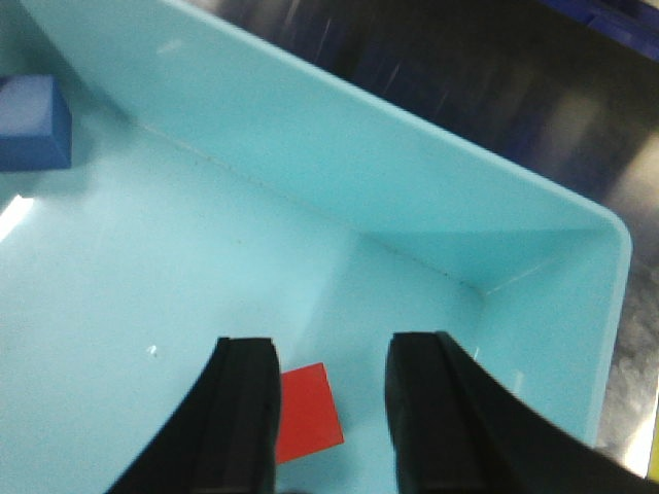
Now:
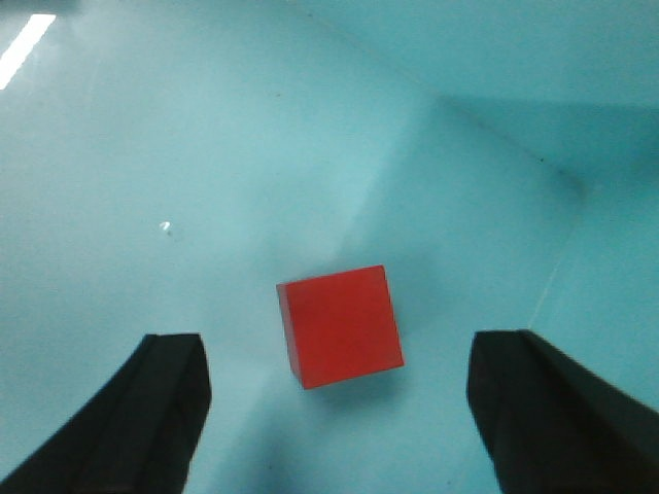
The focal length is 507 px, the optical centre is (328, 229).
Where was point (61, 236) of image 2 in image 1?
[69, 364]
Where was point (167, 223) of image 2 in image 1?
[154, 347]
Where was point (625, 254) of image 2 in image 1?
[509, 339]
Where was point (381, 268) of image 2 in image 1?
[321, 364]
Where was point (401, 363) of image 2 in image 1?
[341, 440]
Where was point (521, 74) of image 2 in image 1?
[410, 214]
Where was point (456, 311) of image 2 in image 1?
hidden
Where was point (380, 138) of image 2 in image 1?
[319, 267]
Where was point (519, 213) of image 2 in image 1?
[434, 317]
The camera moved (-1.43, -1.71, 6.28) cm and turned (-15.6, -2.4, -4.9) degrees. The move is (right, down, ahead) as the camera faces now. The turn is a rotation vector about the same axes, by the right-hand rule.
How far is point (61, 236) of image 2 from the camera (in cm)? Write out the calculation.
Same point in image 1: (69, 364)
Lens distortion: small
Without the rotation = (69, 364) rotated by (15.6, 2.4, 4.9) degrees = (98, 201)
Shift in x = 98 - 61 = 37 px
Pixels from centre = 98 - 328 = -230 px
Depth = (focal length × move right - pixels from centre × move ahead) / shift = (507 × (-1.43) - (-230) × 6.28) / 37 = (-725.01 - (-1444.4)) / 37 = 719.39 / 37 = 19.4 cm
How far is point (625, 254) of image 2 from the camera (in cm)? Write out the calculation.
Same point in image 1: (509, 339)
Lens distortion: small
Without the rotation = (509, 339) rotated by (15.6, 2.4, 4.9) degrees = (524, 216)
Shift in x = 524 - 625 = -101 px
Pixels from centre = 524 - 328 = 196 px
Depth = (focal length × move right - pixels from centre × move ahead) / shift = (507 × (-1.43) - 196 × 6.28) / (-101) = (-725.01 - 1230.88) / (-101) = -1955.89 / (-101) = 19.4 cm
